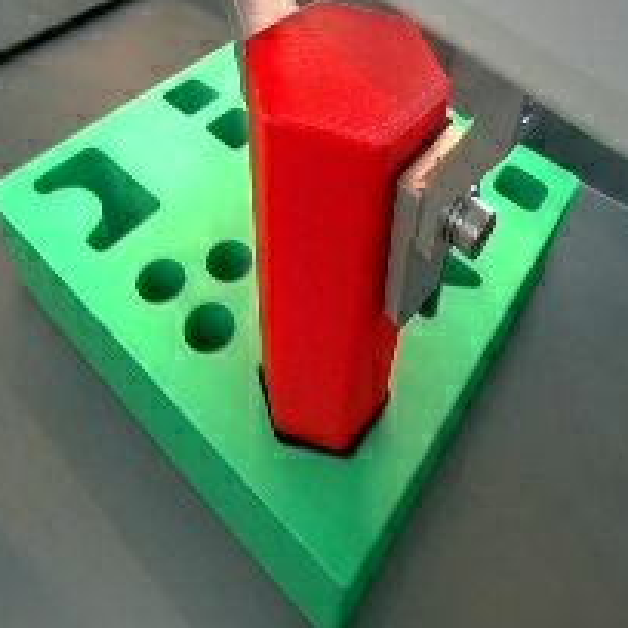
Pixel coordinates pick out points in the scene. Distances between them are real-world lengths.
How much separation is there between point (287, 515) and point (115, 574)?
8.5 cm

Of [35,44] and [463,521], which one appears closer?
[463,521]

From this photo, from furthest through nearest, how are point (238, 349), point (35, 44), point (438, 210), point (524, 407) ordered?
point (35, 44) > point (524, 407) > point (238, 349) > point (438, 210)

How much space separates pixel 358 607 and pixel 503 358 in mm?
136

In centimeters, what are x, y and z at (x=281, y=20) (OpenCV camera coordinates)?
(-0.9, -6.1, 13.4)

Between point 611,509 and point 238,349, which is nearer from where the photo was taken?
point 238,349

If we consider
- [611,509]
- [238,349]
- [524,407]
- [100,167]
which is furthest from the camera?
[100,167]

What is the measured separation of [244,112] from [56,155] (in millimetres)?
108

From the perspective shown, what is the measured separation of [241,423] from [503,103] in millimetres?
123

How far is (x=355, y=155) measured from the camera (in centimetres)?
10.9

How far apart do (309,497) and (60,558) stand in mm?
113

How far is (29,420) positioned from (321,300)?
176 millimetres

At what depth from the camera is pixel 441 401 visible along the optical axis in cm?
19.1

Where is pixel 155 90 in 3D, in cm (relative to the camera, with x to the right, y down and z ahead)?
(-9.8, -10.4, 30.0)

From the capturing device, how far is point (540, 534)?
21.5 centimetres

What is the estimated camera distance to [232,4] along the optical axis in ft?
0.41

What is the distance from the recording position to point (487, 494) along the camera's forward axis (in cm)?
22.4

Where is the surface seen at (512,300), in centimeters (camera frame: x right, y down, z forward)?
(9.3, -0.5, 22.4)

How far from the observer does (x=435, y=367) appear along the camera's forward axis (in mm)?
200

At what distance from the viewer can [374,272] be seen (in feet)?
0.42

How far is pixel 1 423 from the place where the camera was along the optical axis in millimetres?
228

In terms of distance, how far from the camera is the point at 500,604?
19.8 centimetres
